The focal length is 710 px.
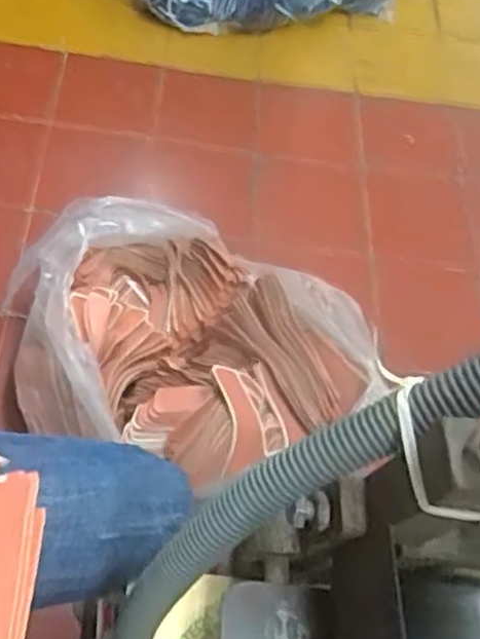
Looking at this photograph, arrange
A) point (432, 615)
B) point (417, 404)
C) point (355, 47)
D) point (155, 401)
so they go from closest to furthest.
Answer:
point (417, 404) < point (432, 615) < point (155, 401) < point (355, 47)

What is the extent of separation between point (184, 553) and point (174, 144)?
1.012 m

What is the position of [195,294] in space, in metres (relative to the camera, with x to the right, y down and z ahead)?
(-0.064, -0.040, 0.985)

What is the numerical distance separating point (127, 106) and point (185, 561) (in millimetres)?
1082

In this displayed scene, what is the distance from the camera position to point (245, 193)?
127.5 cm

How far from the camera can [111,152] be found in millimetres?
1230

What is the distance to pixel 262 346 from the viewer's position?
95.2 cm

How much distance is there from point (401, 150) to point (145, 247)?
0.601 m

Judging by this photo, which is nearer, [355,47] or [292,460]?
[292,460]

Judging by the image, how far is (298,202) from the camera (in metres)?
1.268

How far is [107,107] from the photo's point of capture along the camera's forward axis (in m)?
1.326

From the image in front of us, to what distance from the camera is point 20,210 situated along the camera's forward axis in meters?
1.149

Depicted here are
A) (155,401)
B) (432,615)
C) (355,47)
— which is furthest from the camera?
(355,47)

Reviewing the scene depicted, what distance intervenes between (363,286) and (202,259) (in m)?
0.356

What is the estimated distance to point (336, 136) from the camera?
134.0 cm

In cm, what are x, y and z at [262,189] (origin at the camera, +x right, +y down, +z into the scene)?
(3.6, -23.7, 127.2)

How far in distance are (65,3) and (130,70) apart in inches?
8.76

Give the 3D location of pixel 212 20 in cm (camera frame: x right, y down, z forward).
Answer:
(-5.5, -59.4, 135.1)

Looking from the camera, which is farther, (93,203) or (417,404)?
(93,203)

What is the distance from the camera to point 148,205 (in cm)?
98.5

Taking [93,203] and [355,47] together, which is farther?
[355,47]

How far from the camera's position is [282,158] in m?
1.275

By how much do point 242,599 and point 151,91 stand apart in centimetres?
109.4
